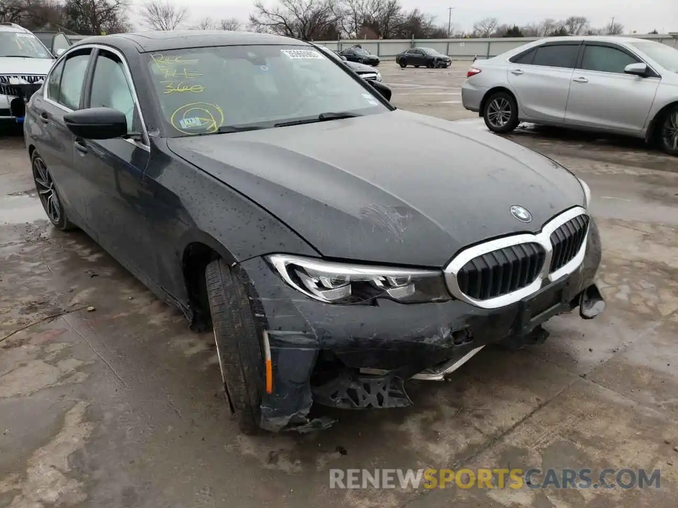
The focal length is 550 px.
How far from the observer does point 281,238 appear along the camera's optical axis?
2.02 m

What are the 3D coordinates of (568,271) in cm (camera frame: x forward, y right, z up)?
(239, 100, -8)

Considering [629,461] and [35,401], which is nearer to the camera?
[629,461]

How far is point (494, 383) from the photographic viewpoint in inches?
106

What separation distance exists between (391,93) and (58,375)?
117 inches

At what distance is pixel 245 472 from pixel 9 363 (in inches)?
64.5

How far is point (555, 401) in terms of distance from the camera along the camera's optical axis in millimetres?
2562

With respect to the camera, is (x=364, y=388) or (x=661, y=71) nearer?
(x=364, y=388)

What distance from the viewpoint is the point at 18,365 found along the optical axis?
9.66 feet

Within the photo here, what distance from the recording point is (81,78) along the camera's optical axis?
3.76 metres

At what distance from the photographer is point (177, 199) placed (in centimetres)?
251

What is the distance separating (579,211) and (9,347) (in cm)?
313

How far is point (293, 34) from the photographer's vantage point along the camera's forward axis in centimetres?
7062

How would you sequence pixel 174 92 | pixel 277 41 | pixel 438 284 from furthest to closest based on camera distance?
pixel 277 41 → pixel 174 92 → pixel 438 284

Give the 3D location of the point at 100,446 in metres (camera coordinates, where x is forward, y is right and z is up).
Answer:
(2.34, -1.02, -0.82)

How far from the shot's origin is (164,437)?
2.38m

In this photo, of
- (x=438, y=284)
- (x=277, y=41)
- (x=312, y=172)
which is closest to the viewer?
(x=438, y=284)

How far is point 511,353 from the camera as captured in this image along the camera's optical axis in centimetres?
294

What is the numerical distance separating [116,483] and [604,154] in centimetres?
761

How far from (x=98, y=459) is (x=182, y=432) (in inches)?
13.6

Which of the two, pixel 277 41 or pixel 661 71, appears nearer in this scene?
pixel 277 41

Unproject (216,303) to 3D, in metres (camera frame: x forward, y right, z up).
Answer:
(2.23, -0.50, -0.20)

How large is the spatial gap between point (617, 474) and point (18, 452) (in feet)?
8.05
